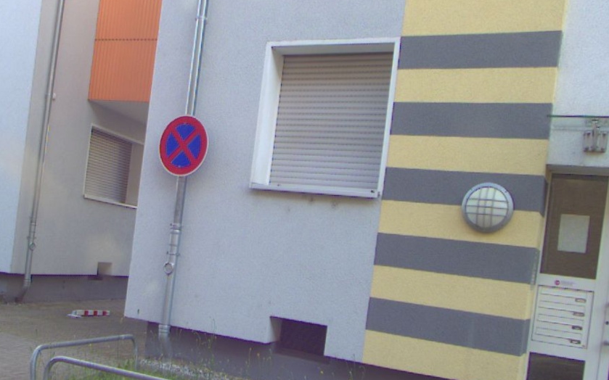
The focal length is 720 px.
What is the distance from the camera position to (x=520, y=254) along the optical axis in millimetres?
6041

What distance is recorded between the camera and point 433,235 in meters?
6.33

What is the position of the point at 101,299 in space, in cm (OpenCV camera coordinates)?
(-417, 215, 1417)

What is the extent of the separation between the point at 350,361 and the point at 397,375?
0.42m

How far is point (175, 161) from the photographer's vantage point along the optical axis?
711 centimetres

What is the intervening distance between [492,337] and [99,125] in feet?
31.1

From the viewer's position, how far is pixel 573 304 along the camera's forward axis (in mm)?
6277

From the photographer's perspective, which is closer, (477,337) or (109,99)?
(477,337)

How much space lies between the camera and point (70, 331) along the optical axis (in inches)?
374

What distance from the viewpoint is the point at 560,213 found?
6.43 metres

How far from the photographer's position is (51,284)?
12.5m

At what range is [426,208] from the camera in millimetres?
6396

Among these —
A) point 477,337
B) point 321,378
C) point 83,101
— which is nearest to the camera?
point 477,337

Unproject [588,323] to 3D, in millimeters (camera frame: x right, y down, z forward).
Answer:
(2285, 1066, 6246)

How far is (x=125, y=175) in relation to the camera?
15.1 metres

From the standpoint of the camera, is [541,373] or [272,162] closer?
[541,373]

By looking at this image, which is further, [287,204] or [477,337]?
[287,204]

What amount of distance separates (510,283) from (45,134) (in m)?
8.34

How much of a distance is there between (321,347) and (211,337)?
3.67 feet

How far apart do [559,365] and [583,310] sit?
18.8 inches

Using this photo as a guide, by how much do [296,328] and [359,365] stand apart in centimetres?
78

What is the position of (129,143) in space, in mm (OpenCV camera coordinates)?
(-3724, -974, 14995)

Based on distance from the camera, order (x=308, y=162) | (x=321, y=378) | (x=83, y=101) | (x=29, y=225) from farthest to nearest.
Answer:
(x=83, y=101) → (x=29, y=225) → (x=308, y=162) → (x=321, y=378)
